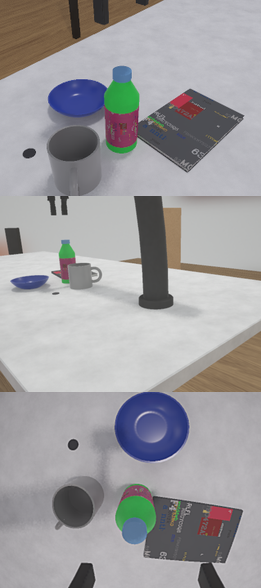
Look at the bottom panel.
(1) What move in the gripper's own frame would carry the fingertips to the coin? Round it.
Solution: Left 14 cm, up 10 cm and forward 24 cm
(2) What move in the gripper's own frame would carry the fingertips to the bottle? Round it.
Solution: Left 1 cm, up 1 cm and forward 11 cm
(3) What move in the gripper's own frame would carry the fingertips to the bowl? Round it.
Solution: Right 1 cm, up 13 cm and forward 24 cm
